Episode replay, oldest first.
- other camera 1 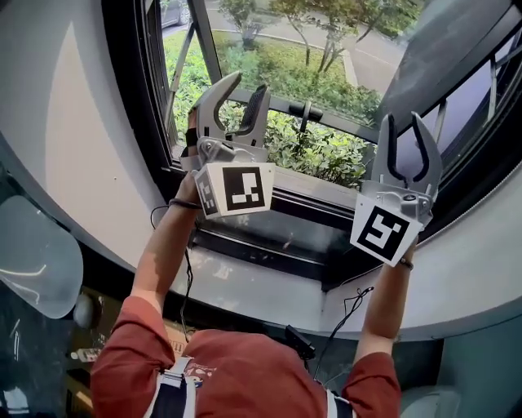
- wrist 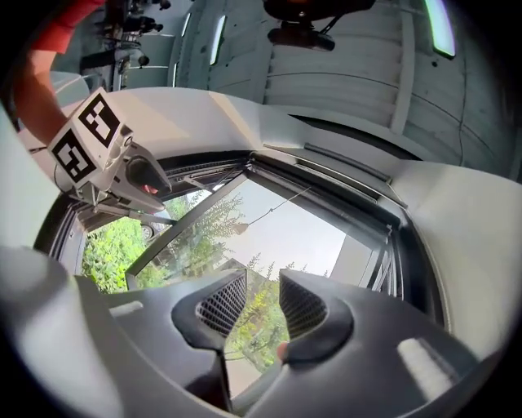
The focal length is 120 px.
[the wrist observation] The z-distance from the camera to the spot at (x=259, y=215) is 19.1 inches.
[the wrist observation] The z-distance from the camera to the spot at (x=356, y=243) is 14.3 inches.
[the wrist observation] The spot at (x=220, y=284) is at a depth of 3.1 inches.
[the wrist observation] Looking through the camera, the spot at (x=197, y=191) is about 19.8 inches away.
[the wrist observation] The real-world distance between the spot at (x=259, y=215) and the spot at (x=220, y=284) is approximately 16.1 inches.
